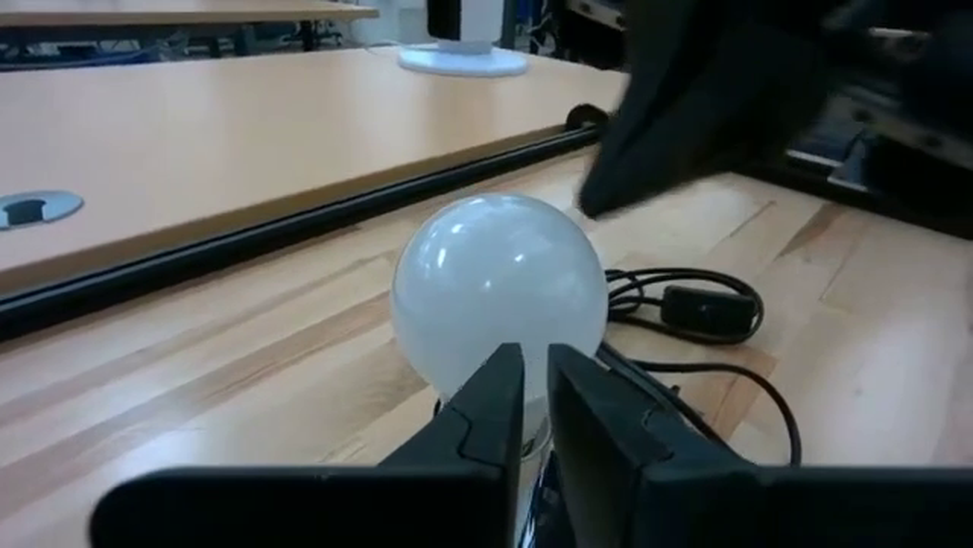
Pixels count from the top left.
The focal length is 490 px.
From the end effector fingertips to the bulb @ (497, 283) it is 2.7 cm.
